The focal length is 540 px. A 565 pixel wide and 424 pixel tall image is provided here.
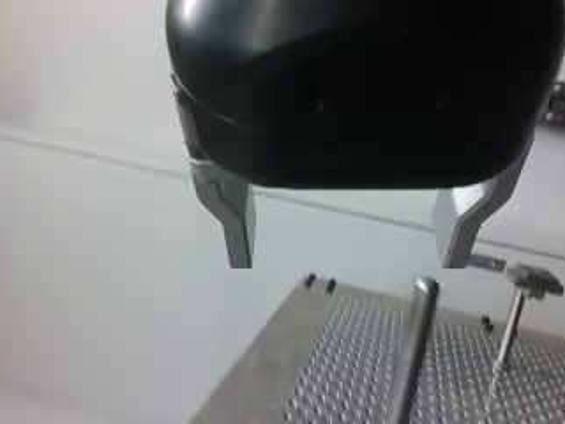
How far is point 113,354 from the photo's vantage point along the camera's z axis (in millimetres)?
1412

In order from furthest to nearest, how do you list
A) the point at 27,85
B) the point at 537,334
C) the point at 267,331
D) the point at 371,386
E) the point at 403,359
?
the point at 27,85
the point at 537,334
the point at 267,331
the point at 371,386
the point at 403,359

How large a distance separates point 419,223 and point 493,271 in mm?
186

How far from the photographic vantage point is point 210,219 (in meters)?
1.280

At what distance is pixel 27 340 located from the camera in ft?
4.829

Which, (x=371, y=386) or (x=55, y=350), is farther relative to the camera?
(x=55, y=350)

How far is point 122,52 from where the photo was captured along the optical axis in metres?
1.527

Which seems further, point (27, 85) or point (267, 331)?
point (27, 85)

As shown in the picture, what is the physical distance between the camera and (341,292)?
0.714 m

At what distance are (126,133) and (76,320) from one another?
533 mm

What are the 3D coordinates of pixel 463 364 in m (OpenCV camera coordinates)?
(0.190, 0.161, 0.552)

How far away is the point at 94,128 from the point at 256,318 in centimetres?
75.1

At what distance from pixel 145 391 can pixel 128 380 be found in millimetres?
54

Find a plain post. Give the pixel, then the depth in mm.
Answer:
[417,347], 257 mm

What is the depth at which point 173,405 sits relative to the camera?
1397 mm

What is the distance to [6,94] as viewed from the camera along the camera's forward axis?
5.408ft

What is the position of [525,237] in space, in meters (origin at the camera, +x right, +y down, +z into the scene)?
(0.544, 0.057, 1.180)

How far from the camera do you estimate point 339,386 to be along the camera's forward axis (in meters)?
0.466
